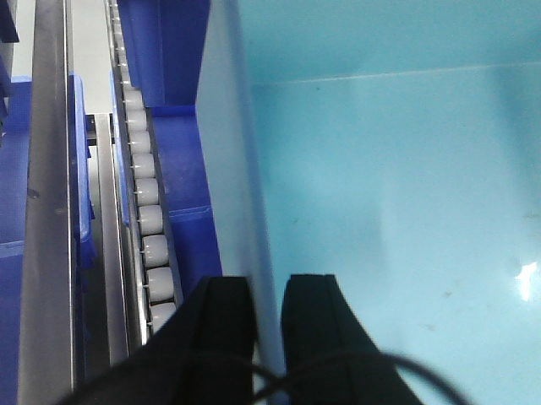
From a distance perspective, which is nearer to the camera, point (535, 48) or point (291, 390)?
point (291, 390)

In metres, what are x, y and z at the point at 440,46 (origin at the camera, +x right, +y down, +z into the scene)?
(0.098, -0.075, 0.229)

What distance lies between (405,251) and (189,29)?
0.315 m

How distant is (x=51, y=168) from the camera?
0.412m

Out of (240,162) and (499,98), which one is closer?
(240,162)

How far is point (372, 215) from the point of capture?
0.216 metres

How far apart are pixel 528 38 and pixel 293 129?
0.143 m

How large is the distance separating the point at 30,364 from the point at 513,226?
1.080 ft

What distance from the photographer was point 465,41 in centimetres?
23.0

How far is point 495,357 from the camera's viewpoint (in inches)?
8.40

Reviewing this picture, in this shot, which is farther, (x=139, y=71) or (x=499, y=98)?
(x=139, y=71)

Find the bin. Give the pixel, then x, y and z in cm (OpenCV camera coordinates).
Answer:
(397, 212), at (7.1, 1.4, 21.8)

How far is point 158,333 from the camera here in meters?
0.083

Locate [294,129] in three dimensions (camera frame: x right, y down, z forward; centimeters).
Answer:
(1.9, -3.0, 22.7)

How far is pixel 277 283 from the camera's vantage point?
8.14 inches

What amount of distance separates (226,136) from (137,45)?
35.9 centimetres

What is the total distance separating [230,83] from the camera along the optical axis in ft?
0.387

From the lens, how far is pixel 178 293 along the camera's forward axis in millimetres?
402
